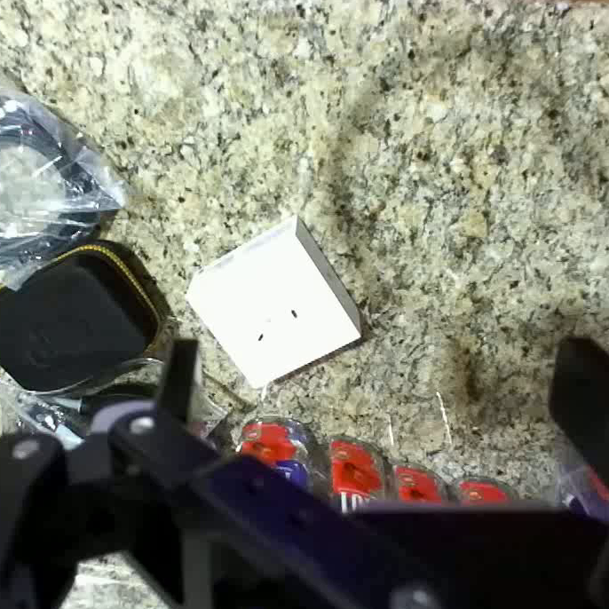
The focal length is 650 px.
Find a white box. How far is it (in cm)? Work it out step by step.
Position in the image: (270, 302)
Opposite edges: (239, 248), (307, 363)
Size in pixels = sqrt((307 - 239)^2 + (363 - 248)^2) = 134 px
True size ≈ 10.6 cm
Distance from the camera = focal length * true size / size in pixels = 650 * 10.6 / 134 = 51.4 cm
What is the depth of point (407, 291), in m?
0.532
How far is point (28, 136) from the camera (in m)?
0.480
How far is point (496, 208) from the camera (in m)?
0.494
